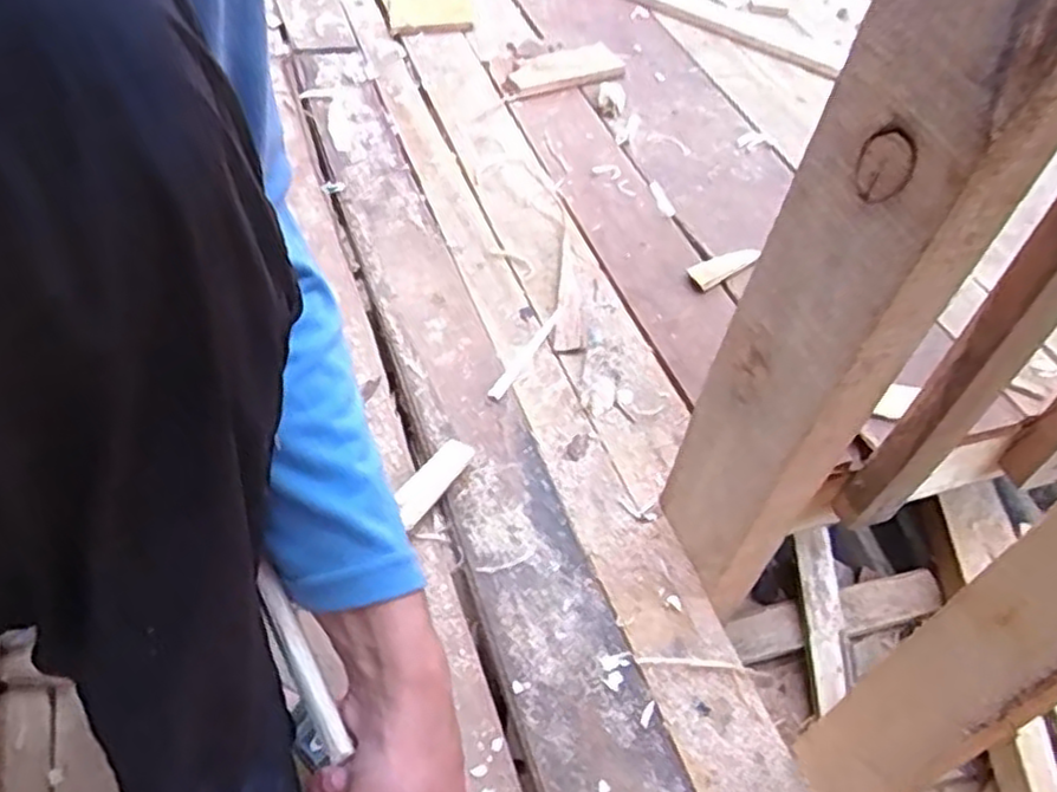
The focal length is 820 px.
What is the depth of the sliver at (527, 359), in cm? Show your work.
Endpoints: (559, 307), (493, 400)
True span: about 10.1 cm
Span in the image = sqrt((559 - 493)^2 + (400 - 307)^2) = 114 px
Distance = focal length * true span / span in the image = 820 * 10.1 / 114 = 72.6 cm
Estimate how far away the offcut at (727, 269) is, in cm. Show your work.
Endpoints: (692, 283), (758, 250)
True span: about 7.5 cm
Span in the image = sqrt((758 - 692)^2 + (283 - 250)^2) = 74 px
Distance = focal length * true span / span in the image = 820 * 7.5 / 74 = 83.1 cm
